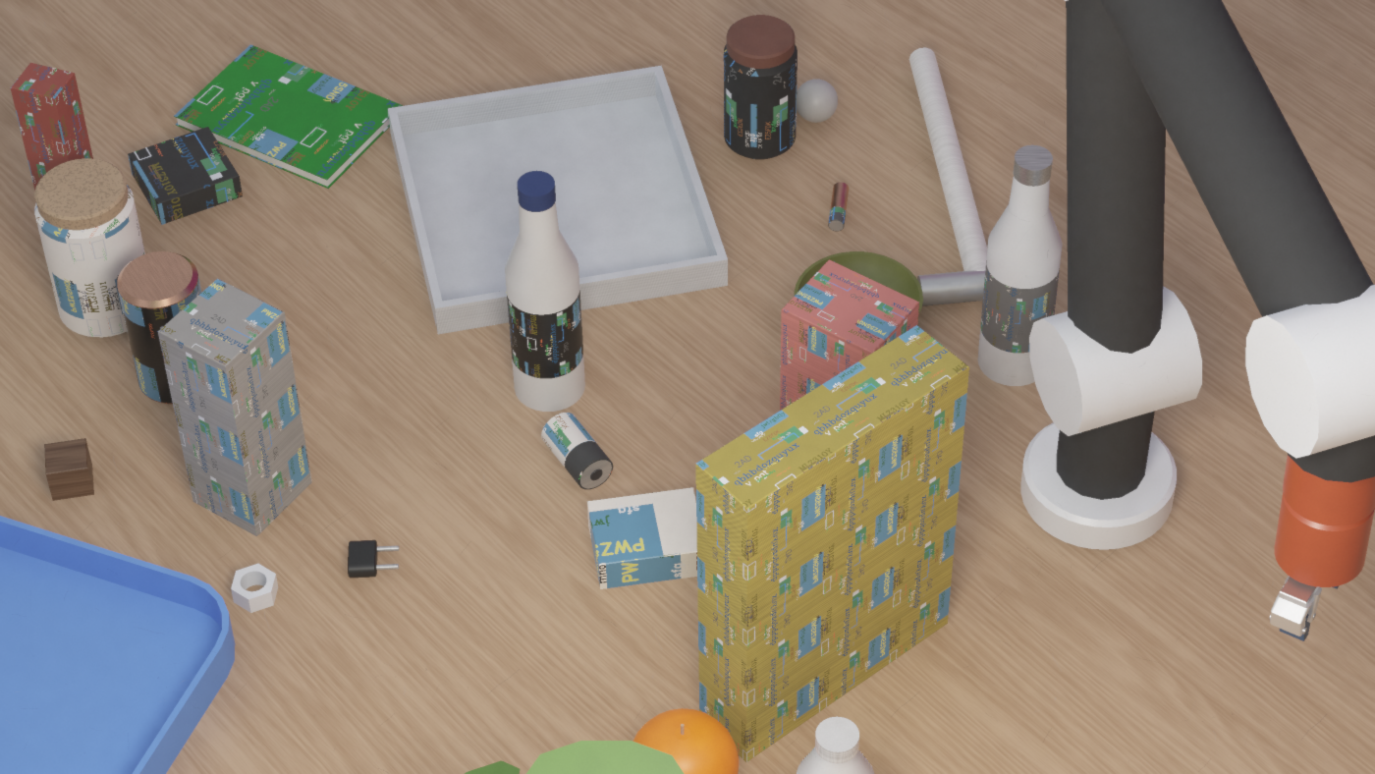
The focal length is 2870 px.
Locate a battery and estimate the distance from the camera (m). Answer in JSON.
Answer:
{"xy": [838, 206], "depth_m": 2.553}

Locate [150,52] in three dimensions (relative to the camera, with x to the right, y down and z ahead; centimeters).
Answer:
(-51.1, -31.8, 273.3)

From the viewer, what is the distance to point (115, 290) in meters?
2.431

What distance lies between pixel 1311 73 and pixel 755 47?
548 millimetres

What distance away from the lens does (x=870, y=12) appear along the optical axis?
9.061ft

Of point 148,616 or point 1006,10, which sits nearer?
point 148,616

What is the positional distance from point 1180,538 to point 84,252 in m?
0.930

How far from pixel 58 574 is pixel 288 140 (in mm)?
524

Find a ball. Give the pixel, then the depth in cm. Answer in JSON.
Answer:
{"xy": [816, 100], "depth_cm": 262.4}

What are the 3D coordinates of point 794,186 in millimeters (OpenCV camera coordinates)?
(96, -181, 2594)

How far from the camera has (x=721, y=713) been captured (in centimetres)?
214.7

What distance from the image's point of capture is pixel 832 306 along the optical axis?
7.391 feet

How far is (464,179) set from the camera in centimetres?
260.1

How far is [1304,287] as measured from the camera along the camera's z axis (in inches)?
71.91

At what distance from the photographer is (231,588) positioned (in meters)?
2.256

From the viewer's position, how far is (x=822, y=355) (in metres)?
2.258

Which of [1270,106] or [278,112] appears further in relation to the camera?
[278,112]

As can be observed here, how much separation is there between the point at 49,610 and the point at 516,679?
14.82 inches

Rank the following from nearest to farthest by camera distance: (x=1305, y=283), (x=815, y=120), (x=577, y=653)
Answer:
(x=1305, y=283), (x=577, y=653), (x=815, y=120)
